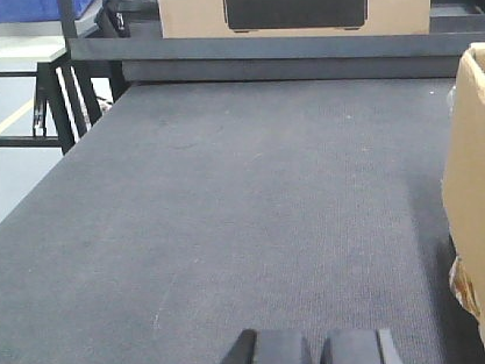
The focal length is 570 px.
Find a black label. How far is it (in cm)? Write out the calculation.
Location: (254, 5)
Endpoints: (225, 6), (365, 3)
Span in pixels = √((365 - 225)² + (6 - 3)²) = 140 px
Physical span ≈ 24.5 cm
Distance = focal length · physical span / span in pixels = 570 · 24.5 / 140 = 99.8 cm
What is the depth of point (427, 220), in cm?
62.9
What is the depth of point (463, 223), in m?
0.496
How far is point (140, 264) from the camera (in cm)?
57.9
